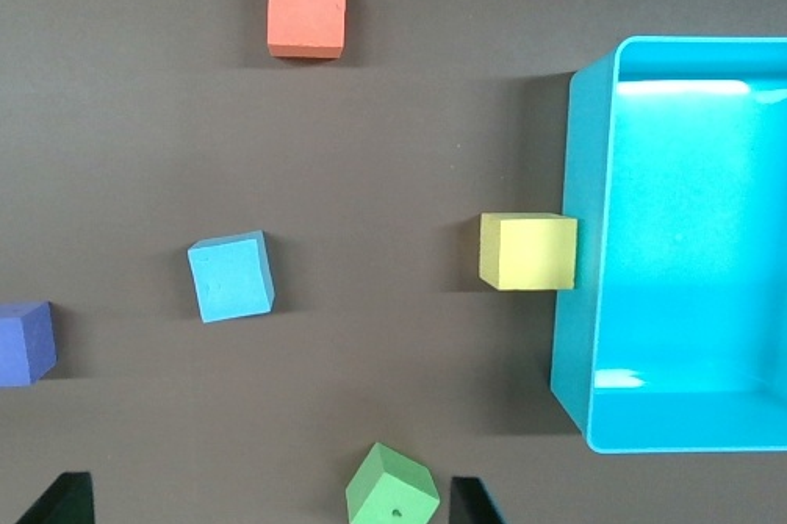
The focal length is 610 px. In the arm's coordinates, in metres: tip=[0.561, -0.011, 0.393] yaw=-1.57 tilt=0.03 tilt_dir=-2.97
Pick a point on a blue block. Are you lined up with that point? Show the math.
Blue block: at (2, 341)
Where the gripper would land: (298, 271)
Error right in the image ≈ -0.246 m
Error up in the image ≈ -0.047 m
Image right, in the arm's axes = (cos(yaw), sin(yaw)) = (cos(-1.57), sin(-1.57)) = (0.001, -1.000)
Image up, in the arm's axes = (-sin(yaw), cos(yaw)) = (1.000, 0.001)
Move = error right · image right + error up · image up = -0.246 · (0.001, -1.000) + (-0.047) · (1.000, 0.001) = (-0.047, 0.246) m
Goal = tip + move = (0.561, -0.011) + (-0.047, 0.246) = (0.514, 0.235) m
Distance to move = √((-0.047)² + 0.246²) = 0.250 m
Lined up (within 0.02 m)? 0.250 ≥ 0.02, so no
